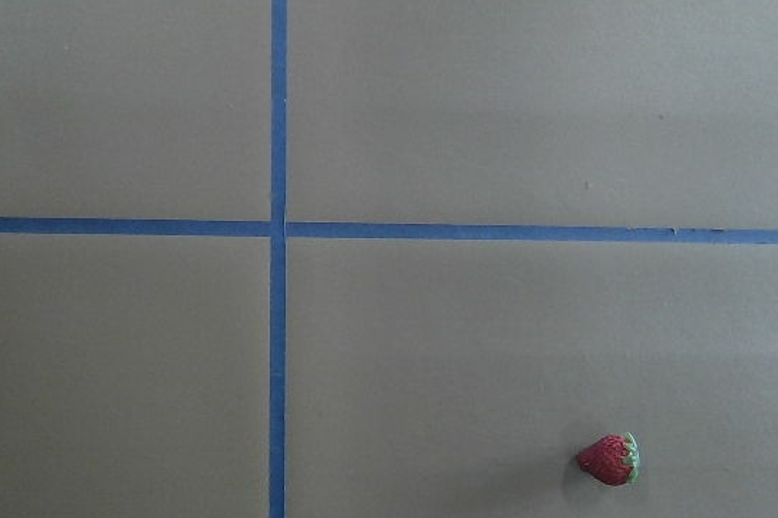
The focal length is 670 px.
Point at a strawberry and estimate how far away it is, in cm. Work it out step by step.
Location: (612, 459)
Edges: (580, 466), (638, 455)
Size in pixels = sqrt((638 - 580)^2 + (466 - 455)^2) = 59 px
Real size: about 3.6 cm
Depth = focal length * real size / size in pixels = 670 * 3.6 / 59 = 40.9 cm
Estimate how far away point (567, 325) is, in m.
0.444
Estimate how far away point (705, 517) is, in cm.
44.4
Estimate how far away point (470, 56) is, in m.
0.447
